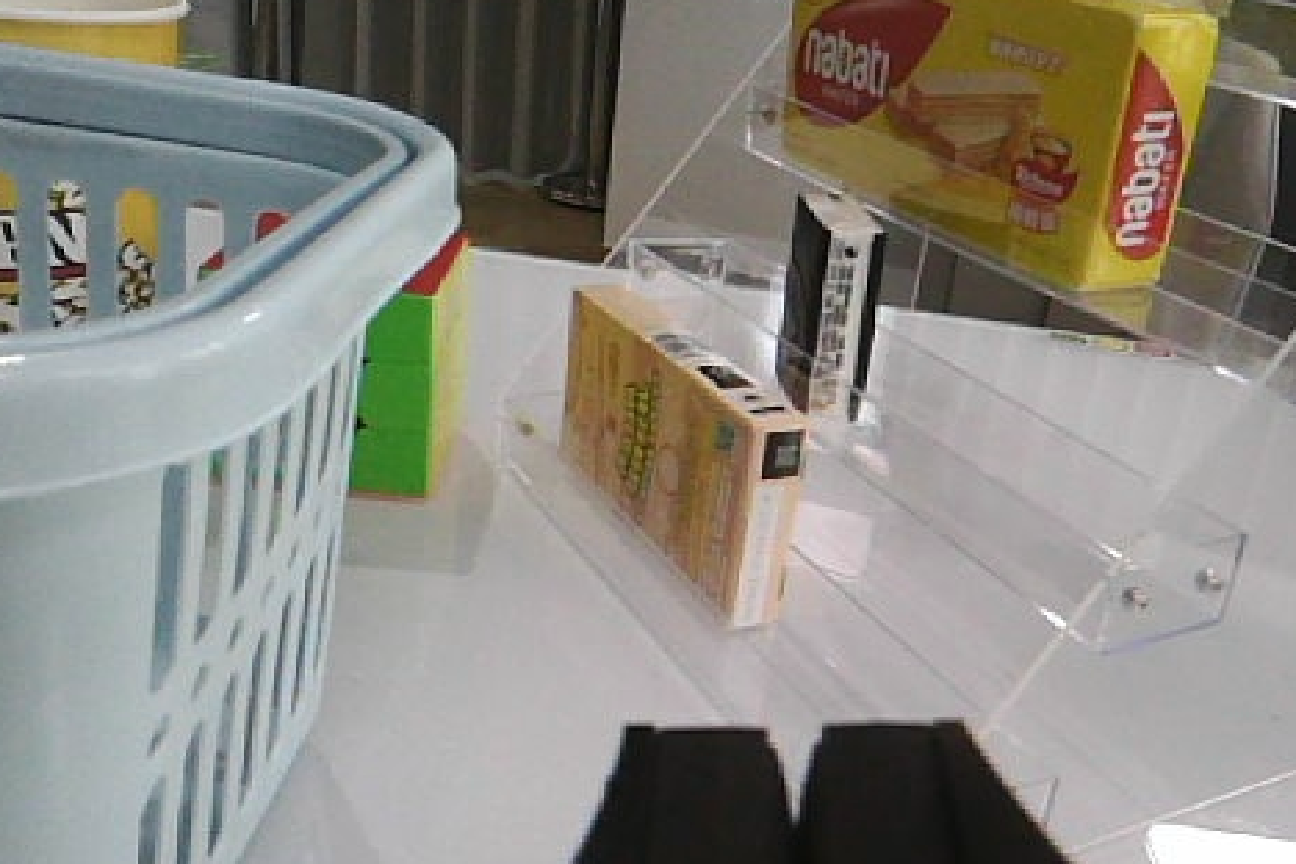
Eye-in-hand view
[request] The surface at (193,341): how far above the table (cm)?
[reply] 18.6
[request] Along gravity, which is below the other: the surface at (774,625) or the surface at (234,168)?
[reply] surface at (774,625)
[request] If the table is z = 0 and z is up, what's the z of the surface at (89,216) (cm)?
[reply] 14.6
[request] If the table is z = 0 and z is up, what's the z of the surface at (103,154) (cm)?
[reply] 16.4
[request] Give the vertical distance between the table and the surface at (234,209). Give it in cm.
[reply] 15.4
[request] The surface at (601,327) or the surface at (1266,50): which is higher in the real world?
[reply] surface at (1266,50)
